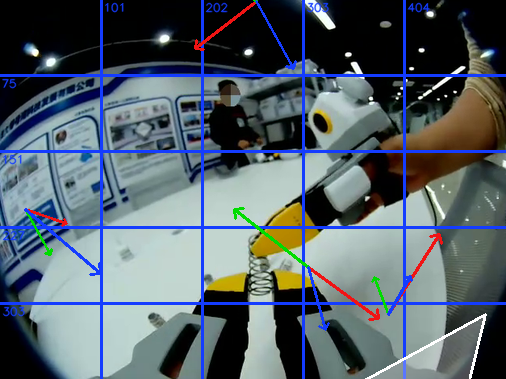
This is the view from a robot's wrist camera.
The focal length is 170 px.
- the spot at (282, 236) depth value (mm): 114
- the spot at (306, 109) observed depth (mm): 2295
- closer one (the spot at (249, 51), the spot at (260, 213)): spot at (260, 213)
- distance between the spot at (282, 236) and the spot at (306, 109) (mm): 2633
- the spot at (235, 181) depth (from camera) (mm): 930
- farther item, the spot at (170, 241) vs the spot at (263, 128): spot at (263, 128)
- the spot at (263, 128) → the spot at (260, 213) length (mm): 3214
